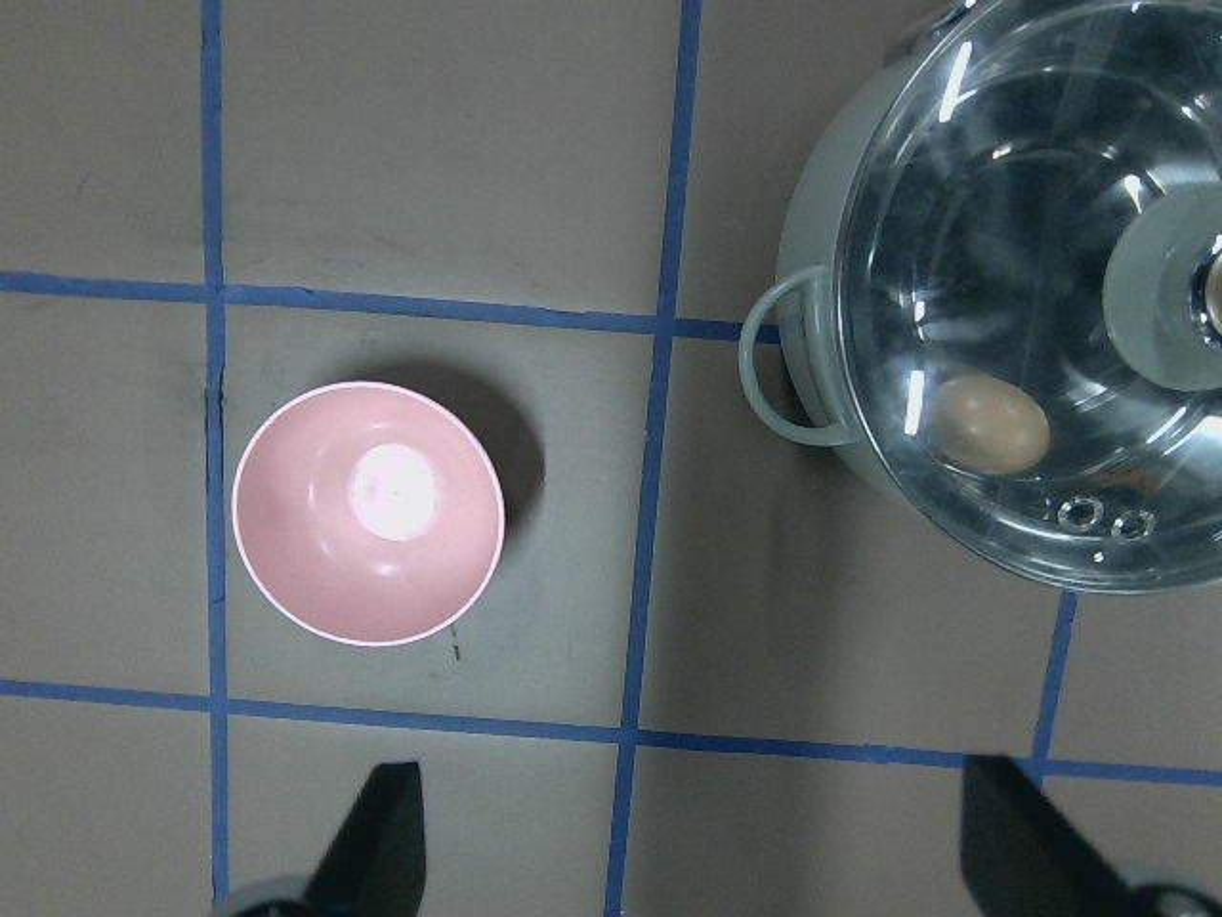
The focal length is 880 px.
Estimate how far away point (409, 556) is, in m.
0.482
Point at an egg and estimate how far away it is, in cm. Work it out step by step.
Location: (986, 425)
Endpoints: (931, 411), (1049, 440)
Size in the image = sqrt((1049 - 931)^2 + (440 - 411)^2) = 122 px
Actual size: about 5.3 cm
Depth = focal length * actual size / size in the image = 880 * 5.3 / 122 = 38.2 cm
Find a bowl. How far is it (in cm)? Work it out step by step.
Location: (367, 491)
Endpoints: (231, 513), (503, 513)
Size in the image = 503 - 231 = 272 px
Actual size: about 13.4 cm
Depth = focal length * actual size / size in the image = 880 * 13.4 / 272 = 43.4 cm
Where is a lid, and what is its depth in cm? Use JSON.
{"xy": [1028, 276], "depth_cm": 41.1}
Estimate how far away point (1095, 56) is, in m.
0.359
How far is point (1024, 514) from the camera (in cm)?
37.5
